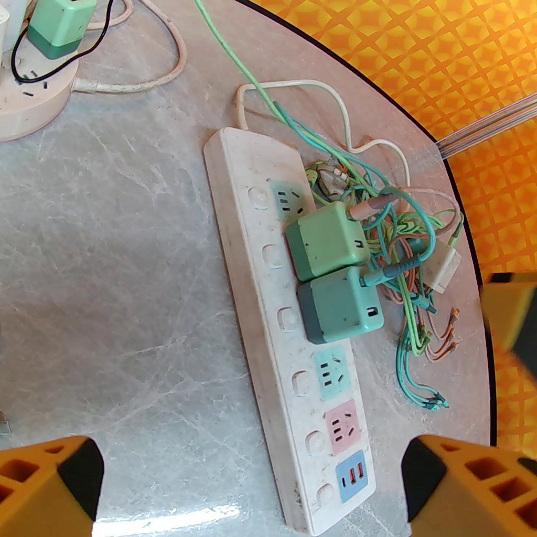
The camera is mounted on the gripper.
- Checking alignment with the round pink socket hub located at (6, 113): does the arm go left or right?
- left
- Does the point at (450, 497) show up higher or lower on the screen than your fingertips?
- lower
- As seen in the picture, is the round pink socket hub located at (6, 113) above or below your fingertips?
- above
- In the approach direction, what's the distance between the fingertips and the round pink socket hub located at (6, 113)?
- 4.6 inches
